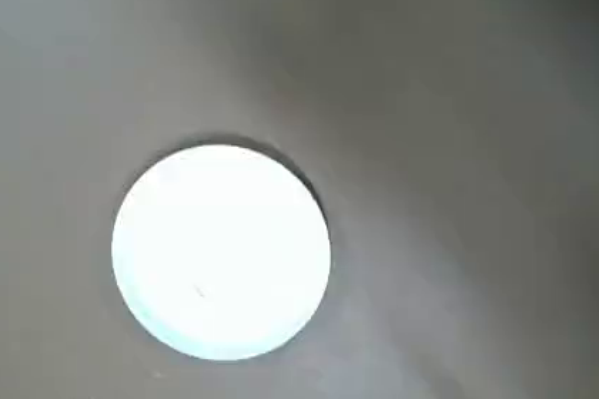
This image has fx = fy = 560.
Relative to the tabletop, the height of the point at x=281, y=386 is 0.0 inches.
